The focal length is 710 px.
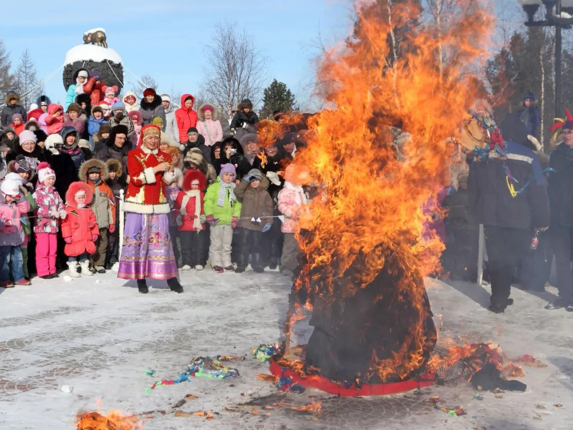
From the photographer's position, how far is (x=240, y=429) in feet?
16.3

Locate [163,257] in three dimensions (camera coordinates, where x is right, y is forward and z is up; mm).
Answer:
(-1740, 9895, -597)

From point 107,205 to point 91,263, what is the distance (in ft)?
3.41

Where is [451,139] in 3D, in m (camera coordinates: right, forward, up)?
(1.65, 7.31, 0.76)

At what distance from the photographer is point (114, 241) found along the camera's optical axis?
41.5ft

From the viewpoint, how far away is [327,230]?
6246 millimetres

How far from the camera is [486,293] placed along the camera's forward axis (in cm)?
1091

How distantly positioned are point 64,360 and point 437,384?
3.39 meters

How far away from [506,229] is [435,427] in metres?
4.84

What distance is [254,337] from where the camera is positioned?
770cm

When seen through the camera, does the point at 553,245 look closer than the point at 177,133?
Yes

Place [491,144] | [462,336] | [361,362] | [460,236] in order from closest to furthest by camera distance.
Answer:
1. [361,362]
2. [462,336]
3. [491,144]
4. [460,236]

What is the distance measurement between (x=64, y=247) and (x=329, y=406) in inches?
299

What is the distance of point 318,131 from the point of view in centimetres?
637

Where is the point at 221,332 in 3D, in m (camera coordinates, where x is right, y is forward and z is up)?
(-0.73, 7.88, -1.31)

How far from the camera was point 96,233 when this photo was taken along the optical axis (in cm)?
1172

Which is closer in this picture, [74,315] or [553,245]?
[74,315]

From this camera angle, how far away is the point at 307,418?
17.3 ft

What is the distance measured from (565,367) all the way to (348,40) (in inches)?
143

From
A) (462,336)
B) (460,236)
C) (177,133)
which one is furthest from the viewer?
(177,133)

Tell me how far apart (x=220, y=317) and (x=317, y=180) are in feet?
9.07

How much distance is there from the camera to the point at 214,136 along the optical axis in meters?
16.9

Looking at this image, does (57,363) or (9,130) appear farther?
(9,130)
